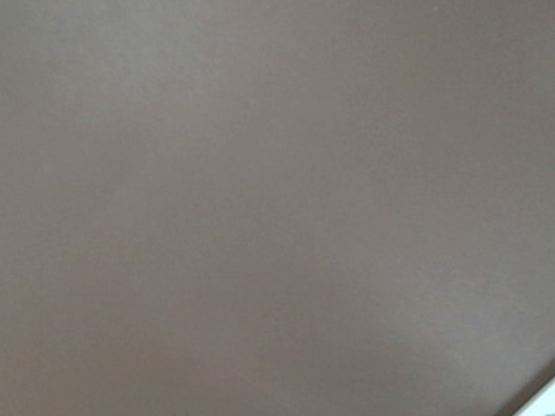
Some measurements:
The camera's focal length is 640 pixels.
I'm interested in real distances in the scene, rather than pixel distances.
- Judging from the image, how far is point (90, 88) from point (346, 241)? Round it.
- Estimated: 25 cm.
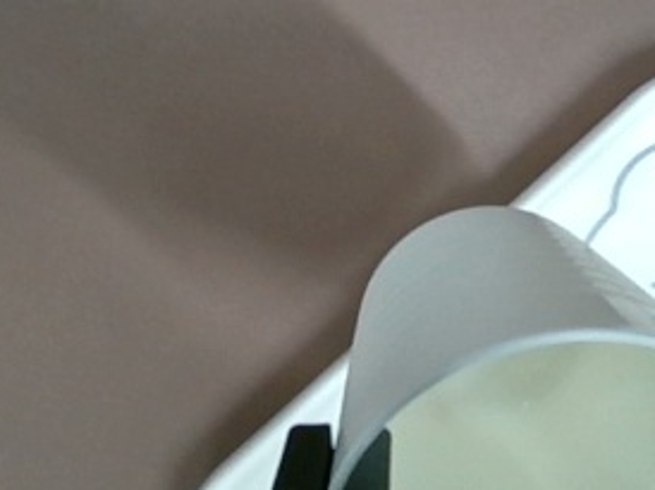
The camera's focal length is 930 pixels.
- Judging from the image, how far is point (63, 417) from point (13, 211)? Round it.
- Estimated: 6 cm.
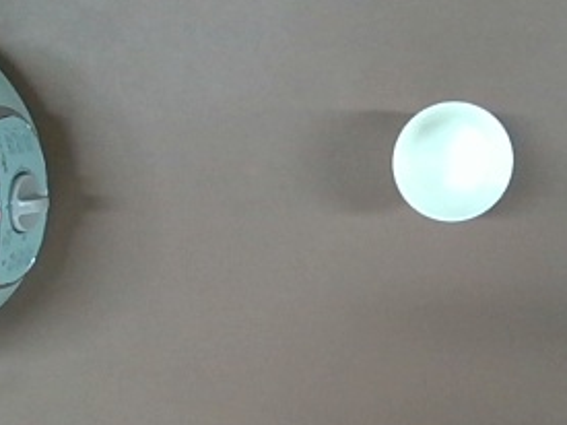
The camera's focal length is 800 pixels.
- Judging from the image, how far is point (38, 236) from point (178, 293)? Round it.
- Estimated: 12 cm.
